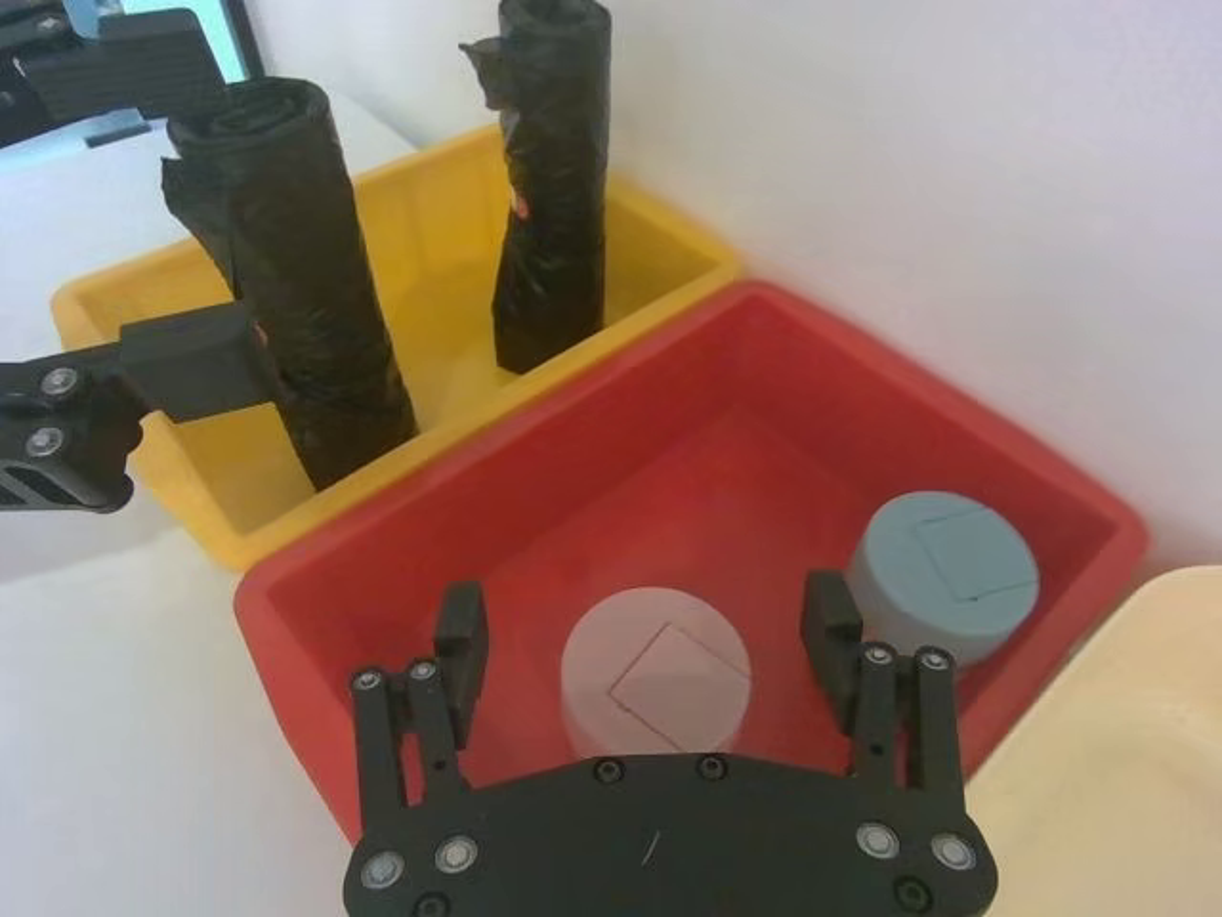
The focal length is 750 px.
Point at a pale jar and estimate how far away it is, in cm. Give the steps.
Pixel: (653, 677)
Endpoints: (563, 674), (750, 668)
Apparent size = √((750 − 563)² + (674 − 668)²) = 187 px
Physical size ≈ 4.8 cm
Depth = focal length × physical size ÷ apparent size = 750 × 4.8 ÷ 187 = 19.3 cm
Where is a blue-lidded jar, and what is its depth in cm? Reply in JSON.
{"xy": [940, 570], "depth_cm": 21.3}
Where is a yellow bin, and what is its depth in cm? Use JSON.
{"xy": [430, 201], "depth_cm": 39.3}
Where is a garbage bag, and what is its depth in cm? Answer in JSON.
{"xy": [289, 268], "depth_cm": 23.6}
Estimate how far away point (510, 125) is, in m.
0.29
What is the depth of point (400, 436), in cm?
31.4
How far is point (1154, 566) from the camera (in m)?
0.26
